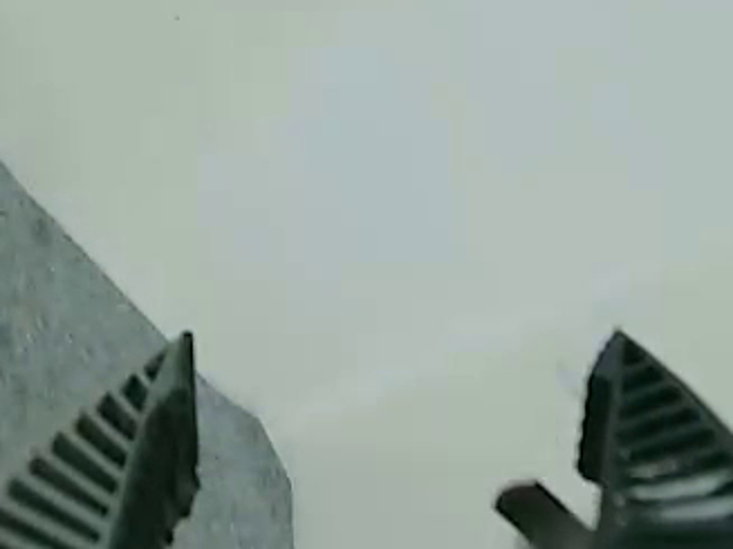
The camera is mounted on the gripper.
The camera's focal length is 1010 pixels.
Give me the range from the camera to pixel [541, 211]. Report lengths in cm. Pixel [541, 211] sits about 70.1 centimeters away.
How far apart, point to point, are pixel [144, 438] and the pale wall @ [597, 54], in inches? approx 21.2 inches
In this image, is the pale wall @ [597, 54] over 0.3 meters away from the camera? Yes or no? yes
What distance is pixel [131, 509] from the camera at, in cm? Its depth is about 9.8 centimeters.
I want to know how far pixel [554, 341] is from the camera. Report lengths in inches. The camera is 30.5 inches from pixel [554, 341].
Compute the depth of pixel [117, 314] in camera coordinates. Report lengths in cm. I'd say 62.3 centimeters.
